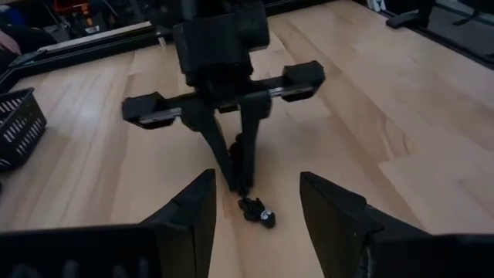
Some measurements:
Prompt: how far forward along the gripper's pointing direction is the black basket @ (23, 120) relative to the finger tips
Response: That'd be 21.1 cm.

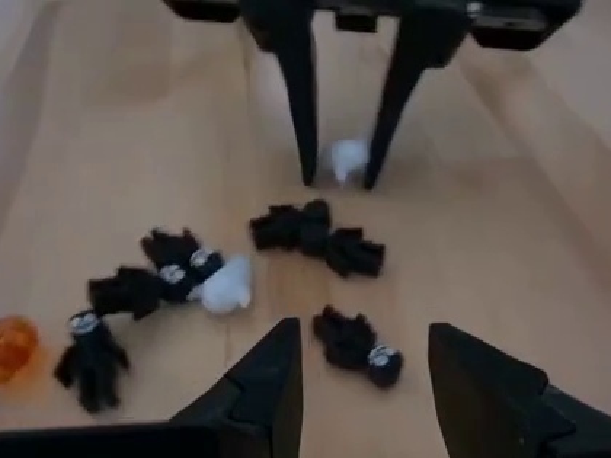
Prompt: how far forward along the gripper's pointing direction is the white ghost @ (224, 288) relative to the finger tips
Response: That'd be 5.7 cm.

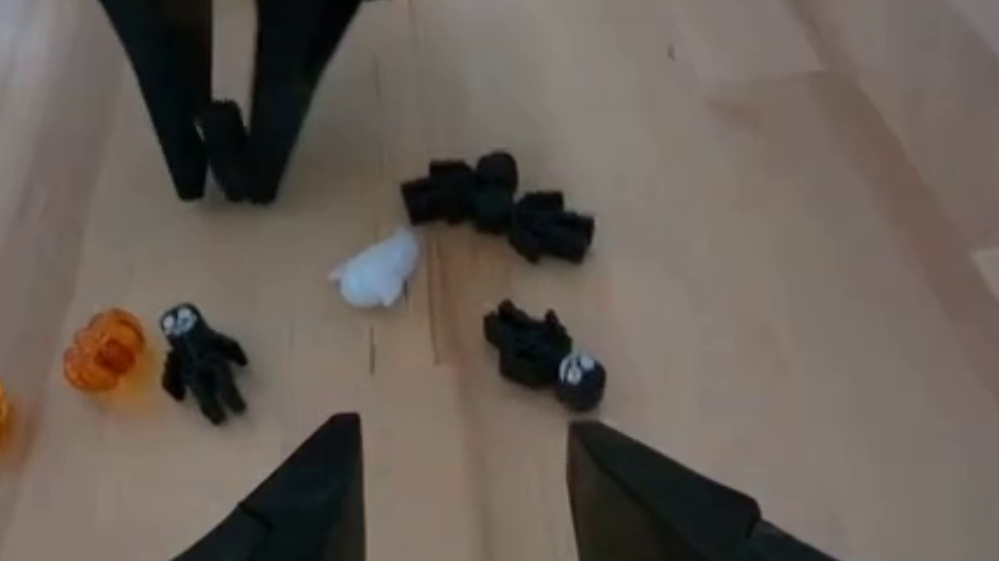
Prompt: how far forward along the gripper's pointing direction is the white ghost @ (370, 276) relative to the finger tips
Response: That'd be 9.3 cm.

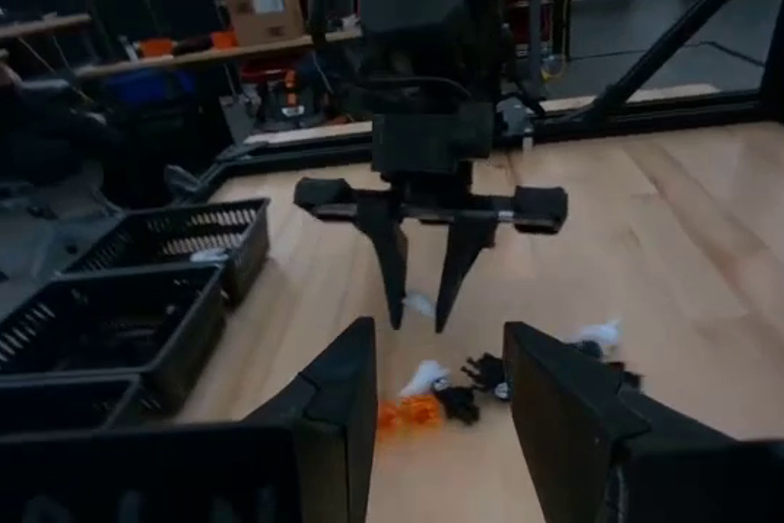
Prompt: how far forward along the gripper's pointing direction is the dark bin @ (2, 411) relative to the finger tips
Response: That'd be 13.3 cm.

